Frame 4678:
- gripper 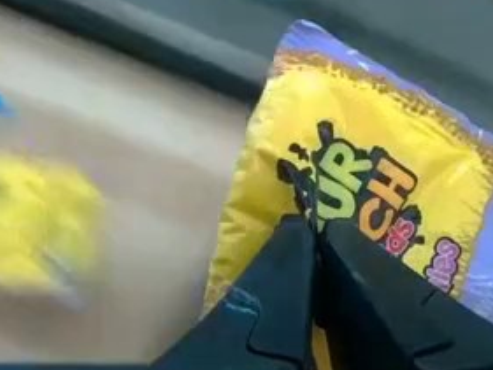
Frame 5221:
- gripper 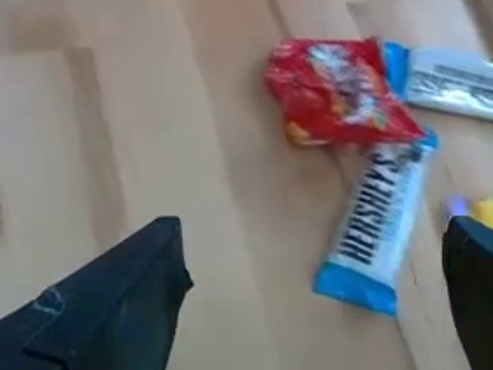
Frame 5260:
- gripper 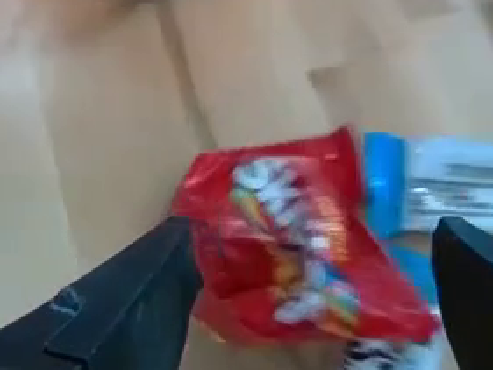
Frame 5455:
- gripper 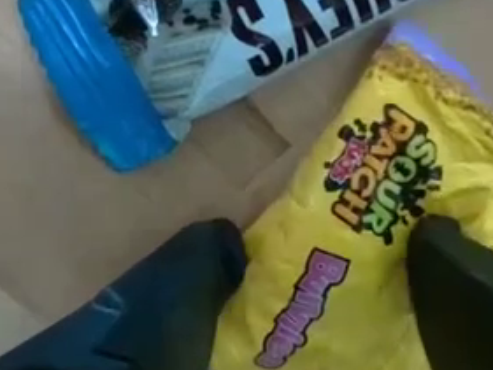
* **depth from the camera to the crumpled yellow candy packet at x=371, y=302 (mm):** 100
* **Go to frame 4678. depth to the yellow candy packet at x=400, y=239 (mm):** 116
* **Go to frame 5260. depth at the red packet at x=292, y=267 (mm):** 150
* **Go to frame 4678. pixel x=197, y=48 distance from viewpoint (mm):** 380
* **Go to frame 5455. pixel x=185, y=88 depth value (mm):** 90
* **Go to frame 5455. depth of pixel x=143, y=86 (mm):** 89
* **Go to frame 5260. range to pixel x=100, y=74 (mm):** 190
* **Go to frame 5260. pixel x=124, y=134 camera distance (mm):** 183
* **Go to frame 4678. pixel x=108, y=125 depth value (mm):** 349
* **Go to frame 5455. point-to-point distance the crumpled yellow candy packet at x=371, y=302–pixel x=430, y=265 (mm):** 13
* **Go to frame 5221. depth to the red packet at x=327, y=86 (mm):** 248
